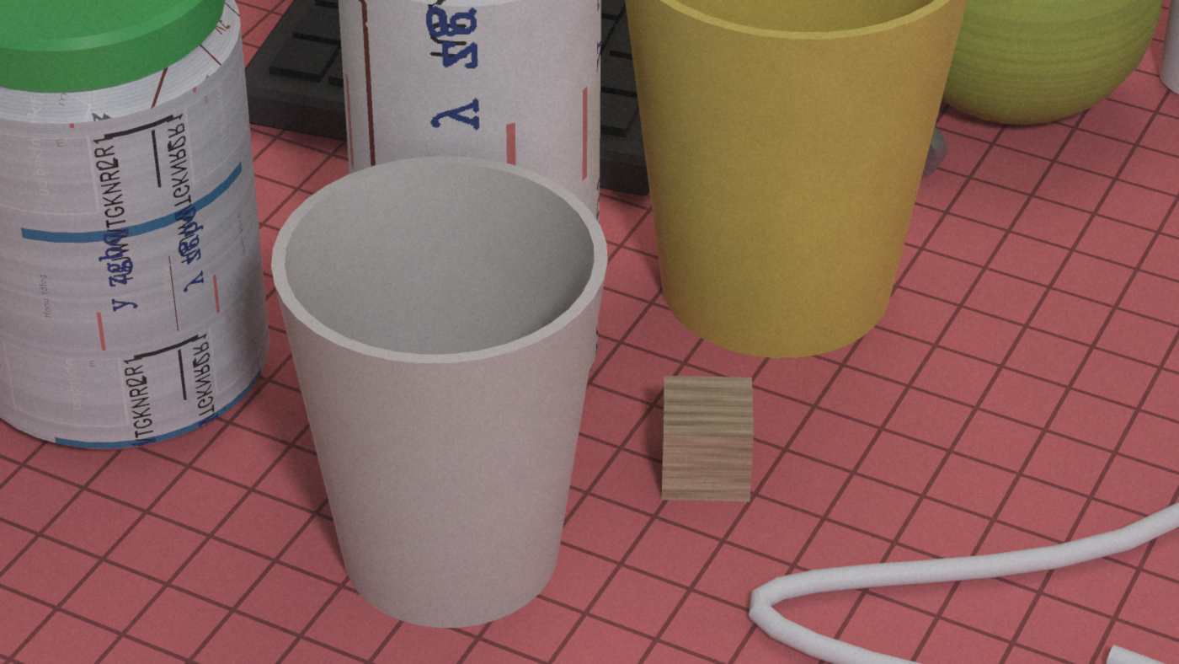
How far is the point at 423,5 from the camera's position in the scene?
2.041ft

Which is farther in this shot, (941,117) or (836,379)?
(941,117)

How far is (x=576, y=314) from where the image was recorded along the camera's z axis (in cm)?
59.7

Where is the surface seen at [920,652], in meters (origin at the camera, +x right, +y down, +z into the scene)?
(0.079, 0.077, 0.646)

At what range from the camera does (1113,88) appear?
79.4cm

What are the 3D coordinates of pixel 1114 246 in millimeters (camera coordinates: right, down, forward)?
(149, -24, 769)

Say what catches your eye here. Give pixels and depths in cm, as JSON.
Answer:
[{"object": "cup", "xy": [444, 428], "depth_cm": 59.9}]

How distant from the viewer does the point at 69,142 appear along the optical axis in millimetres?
631

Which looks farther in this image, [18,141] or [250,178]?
[250,178]

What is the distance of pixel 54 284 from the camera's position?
2.160 ft

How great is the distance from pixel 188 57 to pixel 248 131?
4.1cm

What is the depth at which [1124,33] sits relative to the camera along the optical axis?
2.543 feet

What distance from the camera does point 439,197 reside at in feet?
2.115

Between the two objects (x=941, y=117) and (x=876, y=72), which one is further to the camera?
(x=941, y=117)

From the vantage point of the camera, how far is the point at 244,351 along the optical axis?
2.298ft

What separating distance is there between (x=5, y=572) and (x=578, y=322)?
6.62 inches

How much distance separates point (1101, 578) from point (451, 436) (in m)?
0.174

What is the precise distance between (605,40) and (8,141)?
237 mm
